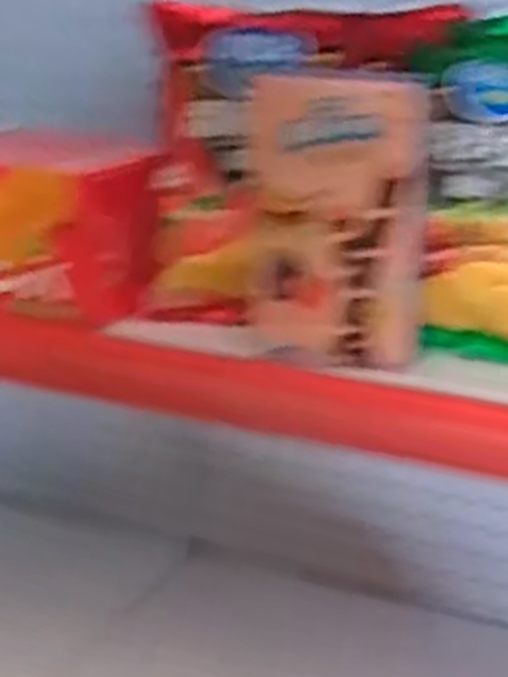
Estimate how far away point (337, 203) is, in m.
0.548
